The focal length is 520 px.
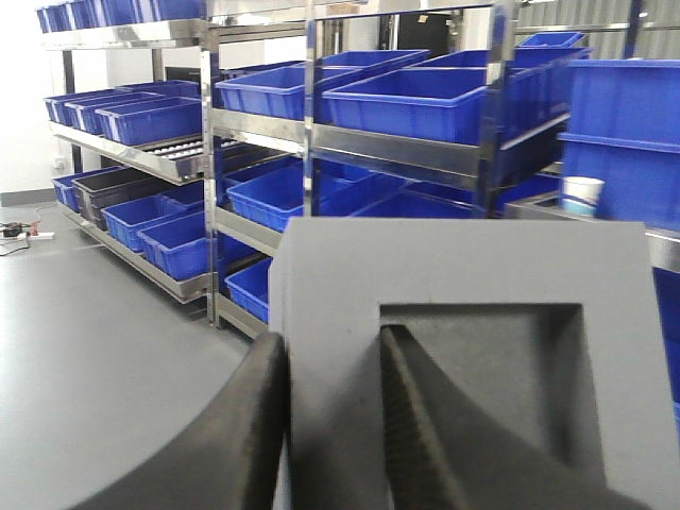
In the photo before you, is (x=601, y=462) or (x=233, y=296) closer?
(x=601, y=462)

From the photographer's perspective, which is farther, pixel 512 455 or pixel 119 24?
pixel 119 24

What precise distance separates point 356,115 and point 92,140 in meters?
1.940

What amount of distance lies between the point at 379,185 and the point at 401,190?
7.06 inches

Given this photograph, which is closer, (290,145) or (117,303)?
(290,145)

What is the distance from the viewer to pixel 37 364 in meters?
2.069

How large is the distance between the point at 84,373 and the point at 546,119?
1.844 m

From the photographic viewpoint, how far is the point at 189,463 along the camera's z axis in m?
0.070

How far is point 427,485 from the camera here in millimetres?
76

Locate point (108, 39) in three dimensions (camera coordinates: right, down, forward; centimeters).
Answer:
(-102.7, -90.1, 246.7)

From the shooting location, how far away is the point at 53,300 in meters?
2.623

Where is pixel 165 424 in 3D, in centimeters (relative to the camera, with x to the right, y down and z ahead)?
(-54.4, 63.8, 175.8)

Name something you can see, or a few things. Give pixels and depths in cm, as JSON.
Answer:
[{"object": "paper cup", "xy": [582, 198], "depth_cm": 107.7}, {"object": "steel rack", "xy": [311, 138], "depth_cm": 163.8}]

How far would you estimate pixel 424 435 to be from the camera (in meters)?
0.079

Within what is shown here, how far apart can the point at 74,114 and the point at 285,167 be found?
139.7 cm

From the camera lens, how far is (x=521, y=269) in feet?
0.441

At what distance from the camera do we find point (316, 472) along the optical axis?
0.359 ft

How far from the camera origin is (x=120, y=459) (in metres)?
1.595
